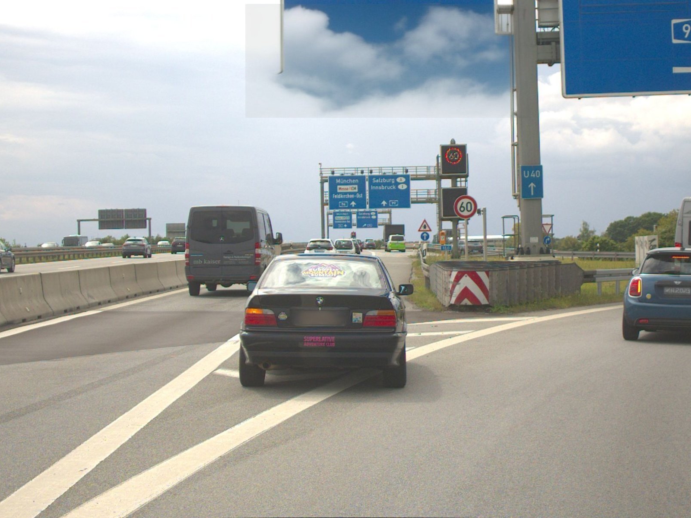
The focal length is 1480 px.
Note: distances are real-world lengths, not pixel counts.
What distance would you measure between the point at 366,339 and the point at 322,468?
4101mm

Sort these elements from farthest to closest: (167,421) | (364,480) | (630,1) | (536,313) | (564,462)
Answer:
1. (630,1)
2. (536,313)
3. (167,421)
4. (564,462)
5. (364,480)

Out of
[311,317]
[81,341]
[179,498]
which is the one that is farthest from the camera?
[81,341]

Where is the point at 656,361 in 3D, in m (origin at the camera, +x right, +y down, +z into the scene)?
(4.00, 1.31, 19.02)

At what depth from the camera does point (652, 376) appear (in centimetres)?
1696

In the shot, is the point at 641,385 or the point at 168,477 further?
the point at 641,385

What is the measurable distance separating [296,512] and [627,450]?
353 cm

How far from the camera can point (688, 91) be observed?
1546 inches

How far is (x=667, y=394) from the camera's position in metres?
14.9

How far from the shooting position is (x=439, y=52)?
129ft

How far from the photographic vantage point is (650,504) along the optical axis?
8592 millimetres

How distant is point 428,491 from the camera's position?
29.3 ft

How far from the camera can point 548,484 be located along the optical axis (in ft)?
30.7

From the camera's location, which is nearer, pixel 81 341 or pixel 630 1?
pixel 81 341

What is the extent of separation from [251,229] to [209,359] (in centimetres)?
1834

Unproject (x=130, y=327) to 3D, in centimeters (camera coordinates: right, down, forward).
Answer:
(-360, 115, 2472)

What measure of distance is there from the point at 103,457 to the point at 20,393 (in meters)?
4.25

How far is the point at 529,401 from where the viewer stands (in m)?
13.9

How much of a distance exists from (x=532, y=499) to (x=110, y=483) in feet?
8.53

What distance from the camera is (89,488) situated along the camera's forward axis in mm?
9084

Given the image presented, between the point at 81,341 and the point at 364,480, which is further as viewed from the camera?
the point at 81,341

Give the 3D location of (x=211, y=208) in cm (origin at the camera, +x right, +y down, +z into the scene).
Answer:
(-329, -124, 3646)

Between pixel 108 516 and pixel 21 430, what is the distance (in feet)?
12.5
